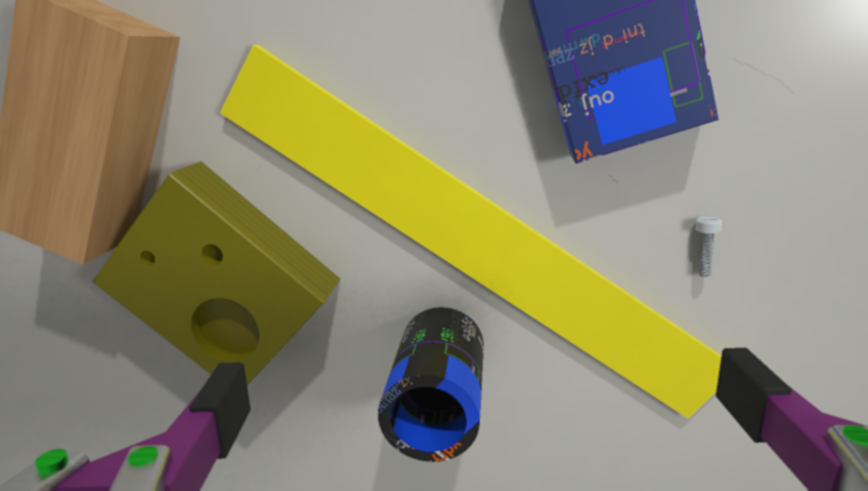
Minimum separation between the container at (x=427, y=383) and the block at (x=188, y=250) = 31 mm
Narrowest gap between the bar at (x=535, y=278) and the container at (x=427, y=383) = 15 mm
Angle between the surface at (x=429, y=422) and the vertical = 0 deg
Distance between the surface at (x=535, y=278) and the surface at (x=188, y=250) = 120 mm
